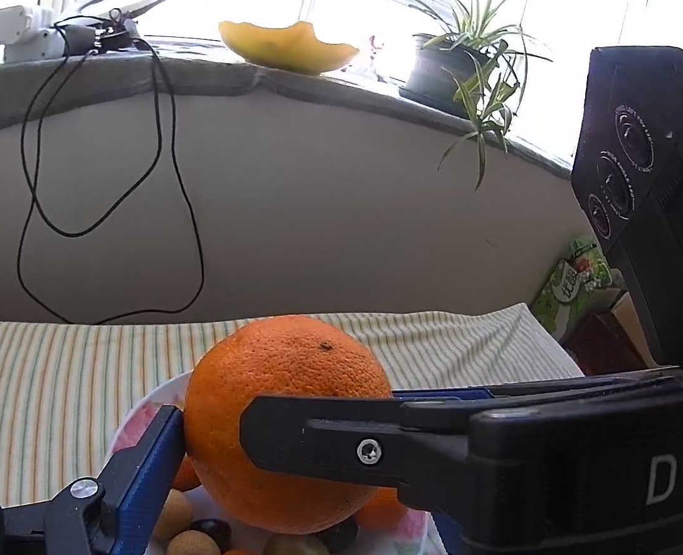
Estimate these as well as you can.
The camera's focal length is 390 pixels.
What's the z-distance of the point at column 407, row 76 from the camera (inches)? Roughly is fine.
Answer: 22 inches
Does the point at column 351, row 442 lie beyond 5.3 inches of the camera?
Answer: no
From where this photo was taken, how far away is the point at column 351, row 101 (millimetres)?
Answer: 427 millimetres
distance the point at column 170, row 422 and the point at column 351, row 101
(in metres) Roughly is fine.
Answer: 0.42 metres
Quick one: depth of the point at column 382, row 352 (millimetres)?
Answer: 329 millimetres
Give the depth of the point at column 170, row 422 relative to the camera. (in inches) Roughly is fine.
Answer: 4 inches
